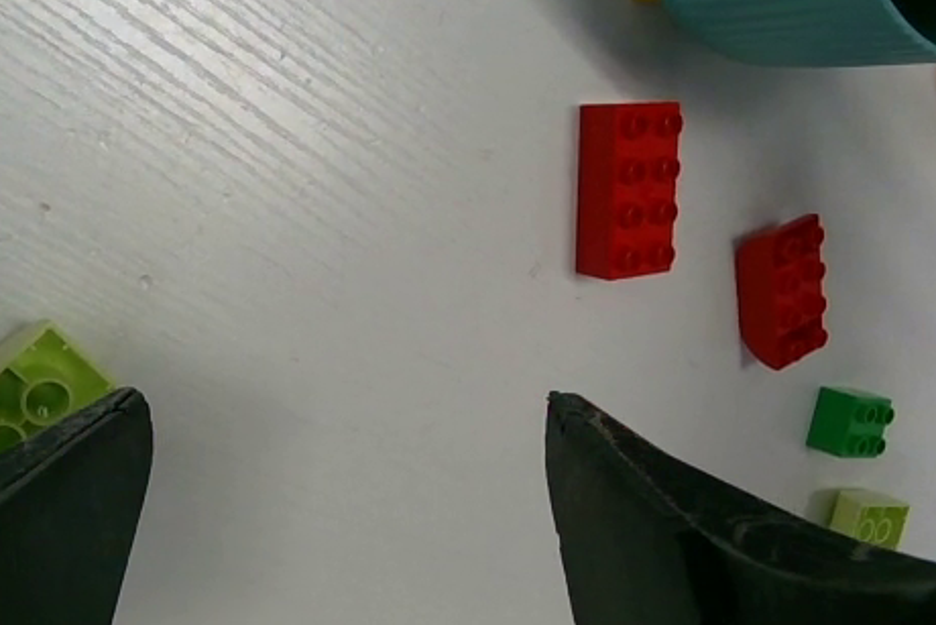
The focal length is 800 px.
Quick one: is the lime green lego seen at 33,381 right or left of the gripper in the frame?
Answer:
left
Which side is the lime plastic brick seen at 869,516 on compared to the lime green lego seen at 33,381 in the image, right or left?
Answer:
right
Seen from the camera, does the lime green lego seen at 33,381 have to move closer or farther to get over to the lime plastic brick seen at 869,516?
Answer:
farther
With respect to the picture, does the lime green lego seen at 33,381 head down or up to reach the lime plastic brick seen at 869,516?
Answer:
down
